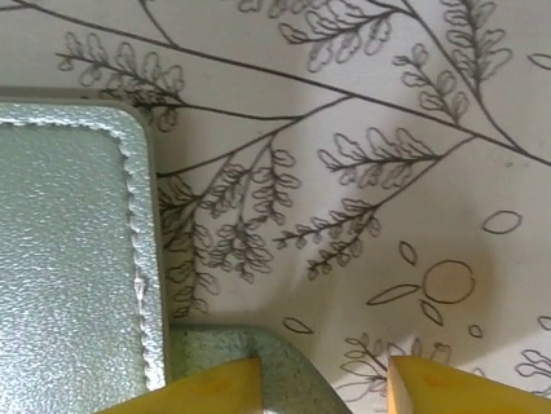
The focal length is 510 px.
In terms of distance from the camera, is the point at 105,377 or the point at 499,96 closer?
the point at 499,96

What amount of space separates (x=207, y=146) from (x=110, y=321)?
1.39 inches

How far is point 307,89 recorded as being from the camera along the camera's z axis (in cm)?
7.6

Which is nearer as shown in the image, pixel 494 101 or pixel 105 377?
pixel 494 101

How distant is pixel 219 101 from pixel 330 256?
3.2cm

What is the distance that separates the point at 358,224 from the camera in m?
0.083

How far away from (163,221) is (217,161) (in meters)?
0.014

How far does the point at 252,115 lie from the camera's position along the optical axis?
0.255ft

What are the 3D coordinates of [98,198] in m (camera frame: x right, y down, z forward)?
(-0.027, -0.001, 0.082)

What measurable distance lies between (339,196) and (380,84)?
1.9 centimetres

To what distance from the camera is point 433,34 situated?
0.071 m

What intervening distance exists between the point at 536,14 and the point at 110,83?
0.209 ft

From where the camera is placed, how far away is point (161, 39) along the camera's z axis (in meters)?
0.075

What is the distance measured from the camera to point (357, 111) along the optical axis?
0.076m

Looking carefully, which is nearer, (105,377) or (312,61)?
(312,61)

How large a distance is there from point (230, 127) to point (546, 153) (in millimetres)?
50

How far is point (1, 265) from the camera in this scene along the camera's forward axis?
0.287 ft

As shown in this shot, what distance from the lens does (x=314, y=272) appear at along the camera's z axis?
0.287 feet

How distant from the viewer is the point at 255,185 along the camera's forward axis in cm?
8.2

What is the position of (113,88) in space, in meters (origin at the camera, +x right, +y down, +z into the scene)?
(-0.024, -0.018, 0.078)

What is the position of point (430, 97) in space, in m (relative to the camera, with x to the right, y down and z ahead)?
(0.024, -0.017, 0.075)
